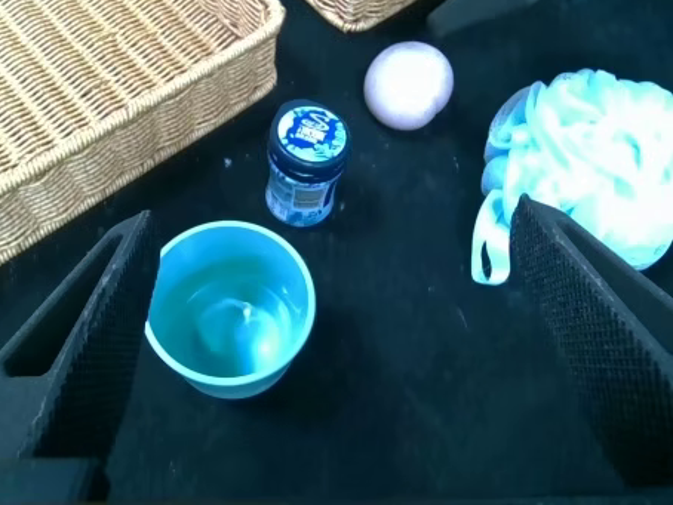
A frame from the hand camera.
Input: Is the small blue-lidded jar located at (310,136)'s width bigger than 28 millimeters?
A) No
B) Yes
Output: B
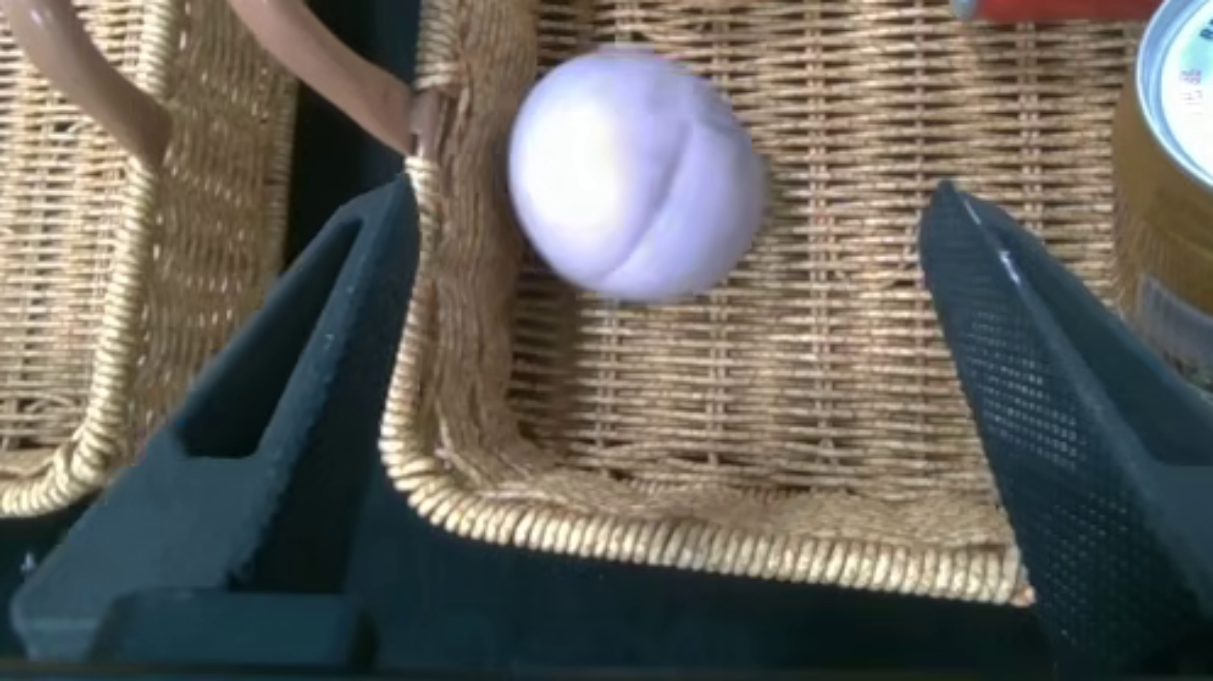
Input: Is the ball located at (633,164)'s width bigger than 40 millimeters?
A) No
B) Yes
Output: B
